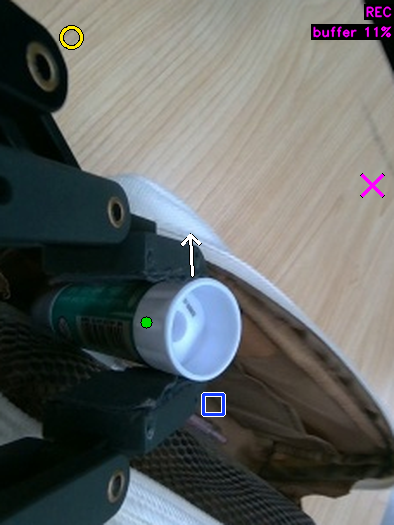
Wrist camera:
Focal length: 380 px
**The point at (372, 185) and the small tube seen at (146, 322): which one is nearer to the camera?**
small tube seen at (146, 322)

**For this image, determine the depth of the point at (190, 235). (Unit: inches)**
3.5

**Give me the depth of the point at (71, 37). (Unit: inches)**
7.7

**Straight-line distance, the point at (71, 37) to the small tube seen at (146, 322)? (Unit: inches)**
6.9

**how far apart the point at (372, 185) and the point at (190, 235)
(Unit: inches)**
12.6

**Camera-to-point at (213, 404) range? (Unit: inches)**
8.7

